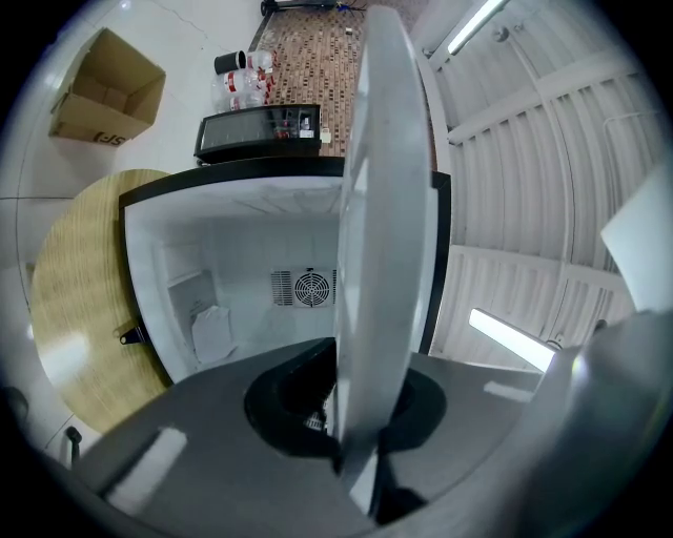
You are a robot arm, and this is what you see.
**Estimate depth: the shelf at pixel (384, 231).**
4.6 centimetres

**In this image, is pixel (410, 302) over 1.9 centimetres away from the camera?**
yes

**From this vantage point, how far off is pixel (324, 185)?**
14.3 centimetres

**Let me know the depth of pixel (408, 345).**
4.8 centimetres

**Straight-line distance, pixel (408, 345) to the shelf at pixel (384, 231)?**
3.9 centimetres

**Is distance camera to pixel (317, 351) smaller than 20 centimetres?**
yes

